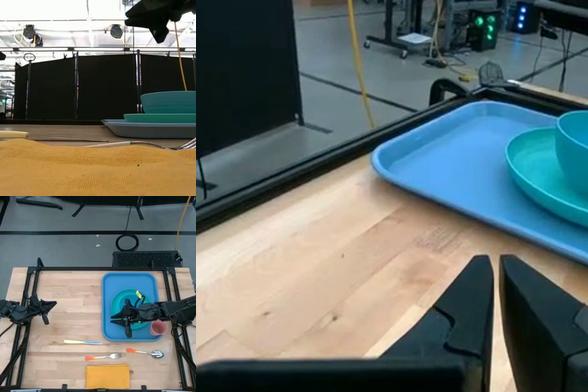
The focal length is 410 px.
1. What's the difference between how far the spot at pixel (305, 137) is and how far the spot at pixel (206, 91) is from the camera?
~1.2 ft
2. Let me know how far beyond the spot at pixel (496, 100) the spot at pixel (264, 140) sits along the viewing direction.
~5.5 ft
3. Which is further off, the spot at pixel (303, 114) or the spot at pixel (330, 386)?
the spot at pixel (303, 114)
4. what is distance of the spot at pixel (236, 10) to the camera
~7.1 ft
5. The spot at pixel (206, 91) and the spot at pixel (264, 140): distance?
~1.3 ft
